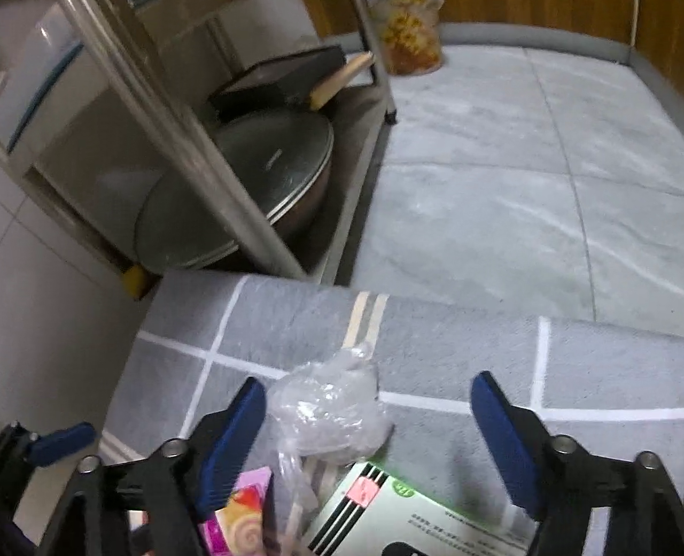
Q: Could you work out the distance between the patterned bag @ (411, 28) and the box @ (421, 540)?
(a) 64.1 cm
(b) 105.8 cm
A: (b)
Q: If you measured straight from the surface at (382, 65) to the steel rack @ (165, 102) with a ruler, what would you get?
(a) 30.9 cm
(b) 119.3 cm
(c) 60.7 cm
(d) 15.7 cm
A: (c)
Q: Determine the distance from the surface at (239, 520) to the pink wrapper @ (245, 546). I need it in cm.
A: 1.8 cm
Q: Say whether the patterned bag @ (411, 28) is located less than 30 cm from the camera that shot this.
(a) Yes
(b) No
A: (b)
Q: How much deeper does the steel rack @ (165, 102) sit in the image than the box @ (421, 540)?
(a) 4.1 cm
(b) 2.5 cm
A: (a)
